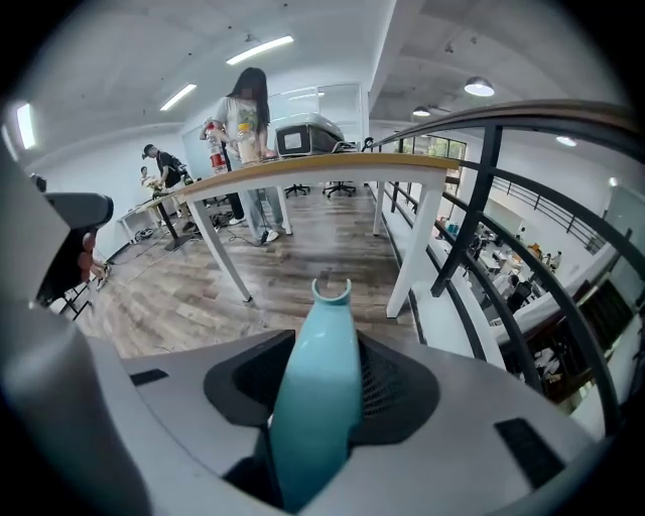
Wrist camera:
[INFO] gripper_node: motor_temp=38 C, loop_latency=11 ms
Operator: Depth estimate for the spot at pixel (211, 267), please. Measure in inches.
Robot: 50.1
Operator: Give me the depth of the spot at pixel (352, 124). Measure in inches.
Robot: 134.5
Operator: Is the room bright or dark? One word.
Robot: Bright
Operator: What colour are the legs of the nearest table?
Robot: The nearest table's legs are white.
Operator: The table located at (323, 162) is how far from the camera (inches)?
Robot: 14.1
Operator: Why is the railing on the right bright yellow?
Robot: It isn't yellow; it's black.
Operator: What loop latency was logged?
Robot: The logged loop latency was 11 ms.
